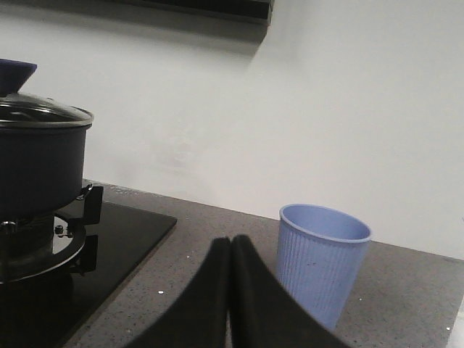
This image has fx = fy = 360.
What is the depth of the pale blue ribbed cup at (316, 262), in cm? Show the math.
True span ≈ 6.7 cm
Opposite edges: (278, 247), (354, 278)
Apparent span = √((354 - 278)² + (278 - 247)²) = 82 px
Distance from the camera = focal length · true span / apparent span = 360 · 6.7 / 82 = 29.4 cm
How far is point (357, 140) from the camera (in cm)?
55.6
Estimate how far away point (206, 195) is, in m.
0.619
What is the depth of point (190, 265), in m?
0.418
